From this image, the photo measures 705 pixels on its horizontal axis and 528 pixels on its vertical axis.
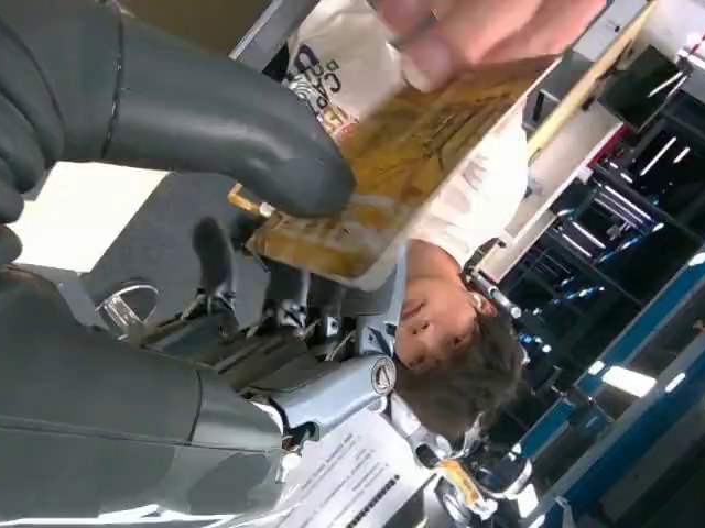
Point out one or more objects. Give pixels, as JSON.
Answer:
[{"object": "card", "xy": [401, 164]}]

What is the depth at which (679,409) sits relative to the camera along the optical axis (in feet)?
9.672

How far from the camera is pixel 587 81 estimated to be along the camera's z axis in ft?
7.274

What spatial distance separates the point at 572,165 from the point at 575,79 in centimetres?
42.9

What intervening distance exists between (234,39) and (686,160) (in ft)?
19.627

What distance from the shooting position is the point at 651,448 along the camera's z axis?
9.738 ft

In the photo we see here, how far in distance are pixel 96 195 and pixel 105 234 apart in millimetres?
71

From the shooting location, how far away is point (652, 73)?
234.6cm

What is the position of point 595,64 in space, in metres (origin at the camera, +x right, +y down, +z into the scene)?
(1.098, -0.905, 2.149)

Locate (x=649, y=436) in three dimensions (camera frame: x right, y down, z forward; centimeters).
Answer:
(186.5, 108.5, 296.6)

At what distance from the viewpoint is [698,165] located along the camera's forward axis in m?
4.910

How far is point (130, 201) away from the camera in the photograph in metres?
0.610

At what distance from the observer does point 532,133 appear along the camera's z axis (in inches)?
89.07

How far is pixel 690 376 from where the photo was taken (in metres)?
2.927
